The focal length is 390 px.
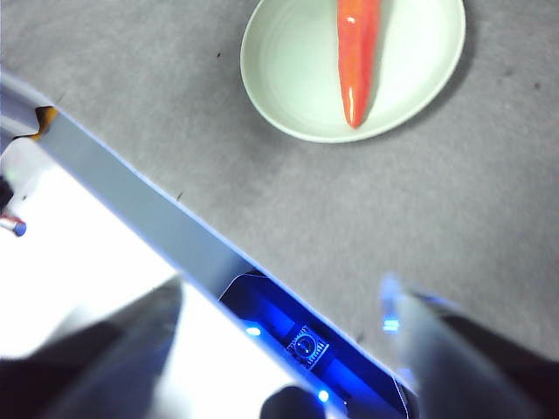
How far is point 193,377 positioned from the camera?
35.1 cm

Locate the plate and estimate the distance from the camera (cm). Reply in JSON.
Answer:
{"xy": [288, 71], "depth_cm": 39.2}

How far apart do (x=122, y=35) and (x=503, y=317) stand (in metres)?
0.49

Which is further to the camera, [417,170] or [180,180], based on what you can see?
[180,180]

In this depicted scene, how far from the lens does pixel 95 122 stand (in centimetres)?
45.5

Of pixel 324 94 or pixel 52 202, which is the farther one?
pixel 52 202

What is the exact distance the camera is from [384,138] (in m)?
0.35

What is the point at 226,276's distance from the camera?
3.472 feet

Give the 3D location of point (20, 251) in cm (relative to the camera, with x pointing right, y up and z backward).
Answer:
(-29.9, -4.9, -44.5)

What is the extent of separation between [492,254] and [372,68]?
0.628 feet

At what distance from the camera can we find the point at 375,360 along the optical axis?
1.008 feet

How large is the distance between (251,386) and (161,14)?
1.371ft

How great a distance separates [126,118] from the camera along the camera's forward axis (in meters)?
0.44

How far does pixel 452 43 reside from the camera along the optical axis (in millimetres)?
328

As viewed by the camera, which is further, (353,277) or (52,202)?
(52,202)

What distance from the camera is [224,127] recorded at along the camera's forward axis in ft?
1.32

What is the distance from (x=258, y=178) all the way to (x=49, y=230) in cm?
25.2

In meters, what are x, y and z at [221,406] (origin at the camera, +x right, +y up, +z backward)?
(-0.055, -0.168, -0.334)
